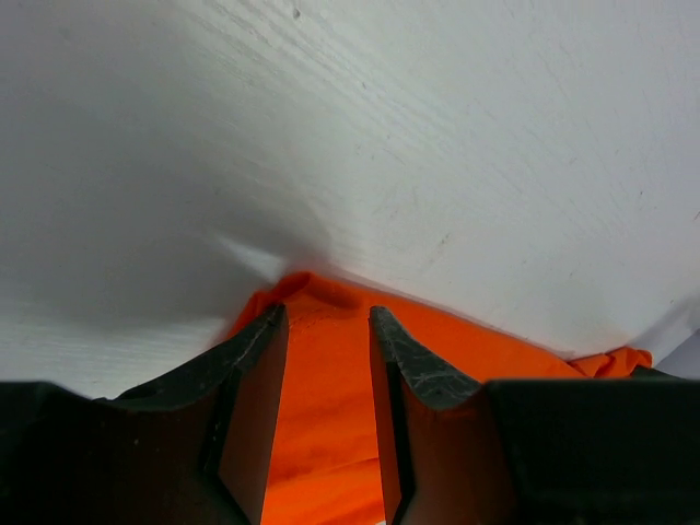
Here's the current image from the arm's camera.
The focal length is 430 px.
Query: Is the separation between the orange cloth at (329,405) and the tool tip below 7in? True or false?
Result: True.
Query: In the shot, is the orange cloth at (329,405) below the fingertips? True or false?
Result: True.
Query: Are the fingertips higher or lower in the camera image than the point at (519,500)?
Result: Higher.
